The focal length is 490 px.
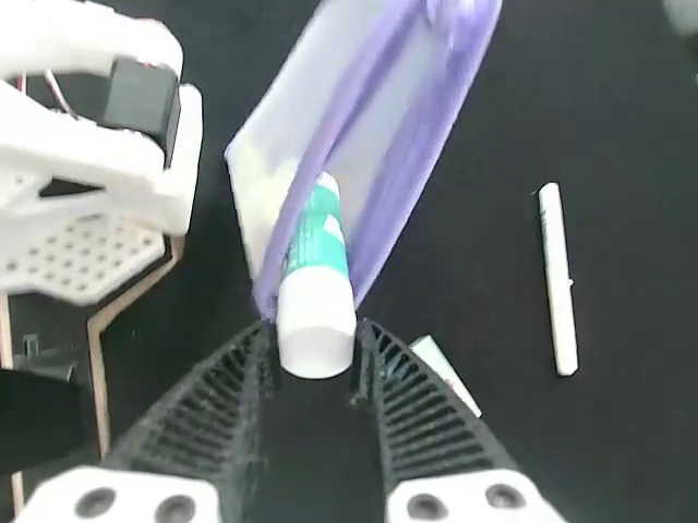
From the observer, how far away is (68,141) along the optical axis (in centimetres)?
17.5

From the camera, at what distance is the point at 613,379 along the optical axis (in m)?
0.361

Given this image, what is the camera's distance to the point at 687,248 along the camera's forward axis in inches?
16.31

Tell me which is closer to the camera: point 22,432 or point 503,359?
point 22,432

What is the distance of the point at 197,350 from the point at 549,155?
1.007 ft

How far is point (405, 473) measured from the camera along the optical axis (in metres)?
0.083

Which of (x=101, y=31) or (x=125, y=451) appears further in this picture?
(x=101, y=31)

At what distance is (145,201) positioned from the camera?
8.75 inches

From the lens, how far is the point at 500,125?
0.396 m

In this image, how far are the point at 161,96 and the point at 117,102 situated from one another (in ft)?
0.052

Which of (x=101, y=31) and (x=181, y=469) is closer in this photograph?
(x=181, y=469)

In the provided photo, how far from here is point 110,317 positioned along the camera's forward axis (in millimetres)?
277

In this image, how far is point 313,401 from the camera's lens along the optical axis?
0.983 feet

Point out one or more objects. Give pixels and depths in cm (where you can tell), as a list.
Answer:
- glue stick [317, 274]
- perforated white base plate [65, 256]: 26.5 cm

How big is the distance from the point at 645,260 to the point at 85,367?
405mm

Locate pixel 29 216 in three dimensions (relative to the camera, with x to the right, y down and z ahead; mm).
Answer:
(-145, -18, 231)

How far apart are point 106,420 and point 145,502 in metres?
0.209

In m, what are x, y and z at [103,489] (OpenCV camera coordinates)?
(-0.037, 0.036, 0.076)
